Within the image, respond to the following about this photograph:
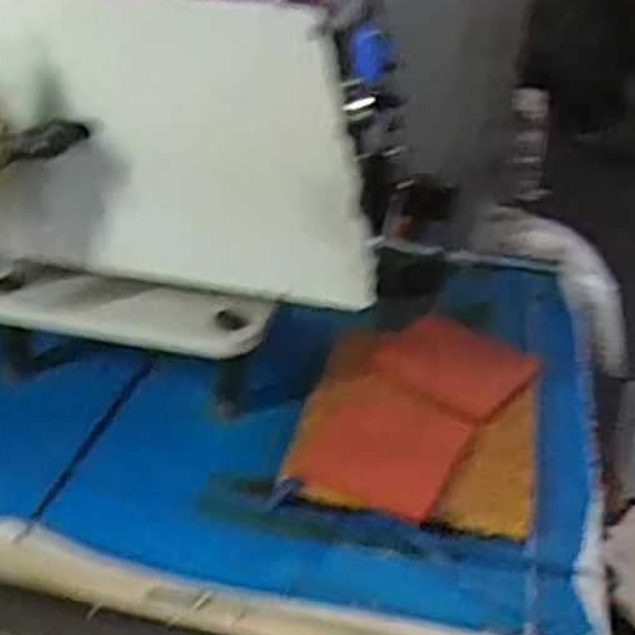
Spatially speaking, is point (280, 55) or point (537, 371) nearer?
point (280, 55)

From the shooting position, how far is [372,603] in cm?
43.6

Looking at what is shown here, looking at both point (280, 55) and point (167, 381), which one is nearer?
point (280, 55)

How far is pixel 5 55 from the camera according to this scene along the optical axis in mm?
452

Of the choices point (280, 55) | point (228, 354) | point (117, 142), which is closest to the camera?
point (280, 55)

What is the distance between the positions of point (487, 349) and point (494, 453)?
99 mm

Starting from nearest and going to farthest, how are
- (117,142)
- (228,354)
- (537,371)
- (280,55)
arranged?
(280,55), (117,142), (228,354), (537,371)

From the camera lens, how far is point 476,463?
509 mm

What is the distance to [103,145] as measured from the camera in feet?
1.522

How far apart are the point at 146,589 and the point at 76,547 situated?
44 mm

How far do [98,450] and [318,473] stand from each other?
0.131 m

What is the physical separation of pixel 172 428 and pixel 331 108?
218 millimetres

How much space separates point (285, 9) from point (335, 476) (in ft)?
0.824

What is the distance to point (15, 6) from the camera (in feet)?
1.443

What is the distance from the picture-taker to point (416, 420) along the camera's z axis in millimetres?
533

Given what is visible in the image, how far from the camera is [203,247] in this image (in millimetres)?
484

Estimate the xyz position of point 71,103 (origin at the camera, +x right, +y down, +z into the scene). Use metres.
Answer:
(-0.132, -0.115, 0.459)

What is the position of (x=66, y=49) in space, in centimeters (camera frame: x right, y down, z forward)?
(-13.0, -13.9, 44.4)

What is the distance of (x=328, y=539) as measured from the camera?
46.4 cm

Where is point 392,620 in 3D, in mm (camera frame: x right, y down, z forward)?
(38, 153, 434)

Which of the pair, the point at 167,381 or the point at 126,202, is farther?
the point at 167,381

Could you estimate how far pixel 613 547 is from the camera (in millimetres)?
1220

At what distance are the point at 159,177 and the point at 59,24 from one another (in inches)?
3.62
